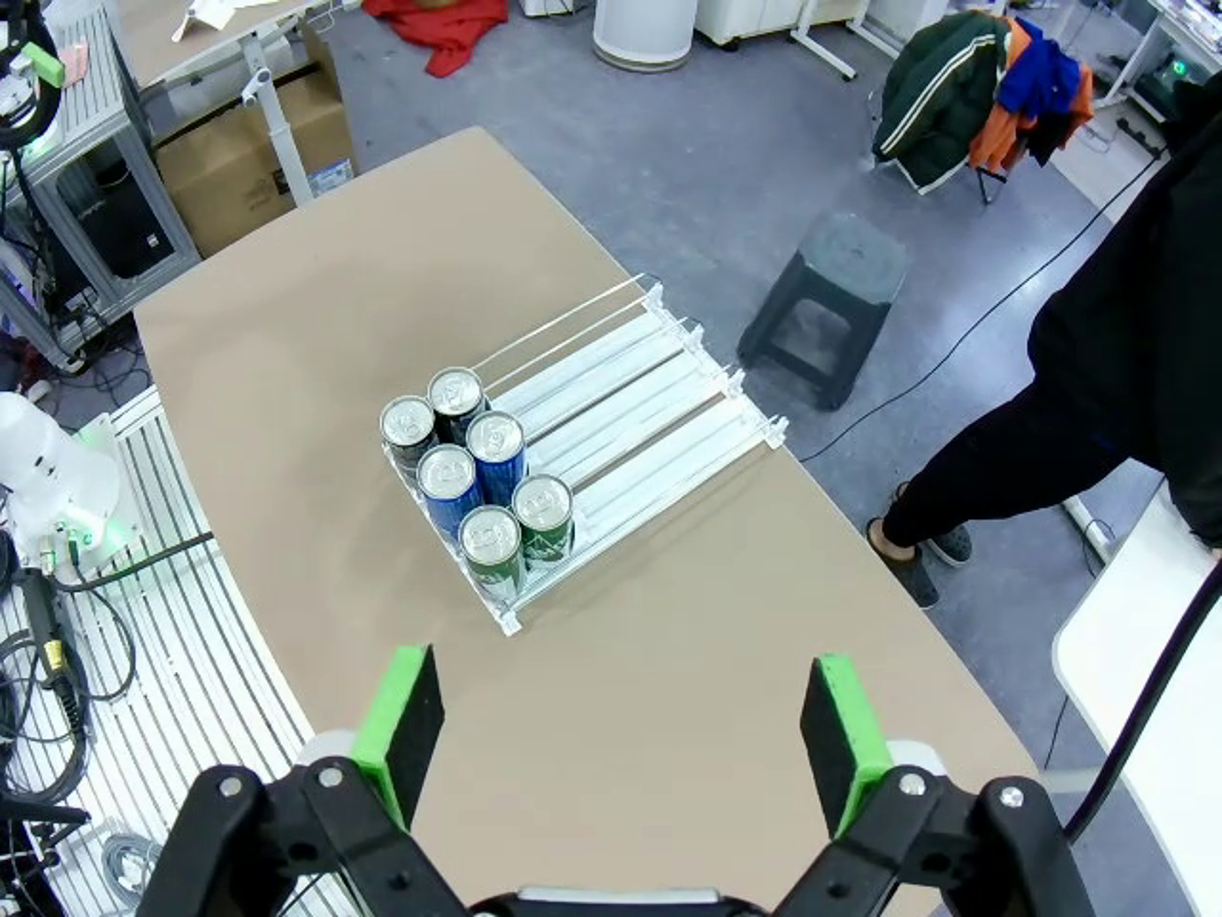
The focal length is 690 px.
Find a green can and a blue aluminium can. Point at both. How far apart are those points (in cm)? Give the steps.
Green can: at (541, 497), depth ≈ 57.7 cm
Blue aluminium can: at (493, 434), depth ≈ 59.7 cm
Offset across the image ≈ 7.0 cm
Depth offset = 59.7 - 57.7 = 2.0 cm
Straight-line distance = √(offset across the image² + depth offset²) = √(7.0² + 2.0²) = 7.3 cm
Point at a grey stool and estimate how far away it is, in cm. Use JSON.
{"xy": [846, 268], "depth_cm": 151.2}
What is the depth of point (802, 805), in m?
0.614
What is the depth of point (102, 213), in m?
1.563
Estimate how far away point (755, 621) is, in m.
0.686
